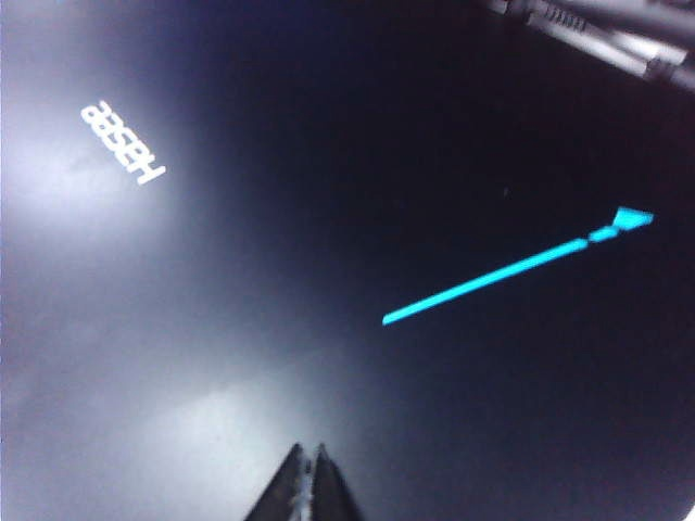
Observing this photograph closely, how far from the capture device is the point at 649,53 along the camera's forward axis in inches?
7.81

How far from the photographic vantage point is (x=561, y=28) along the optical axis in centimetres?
21.4

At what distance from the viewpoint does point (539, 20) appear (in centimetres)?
21.7
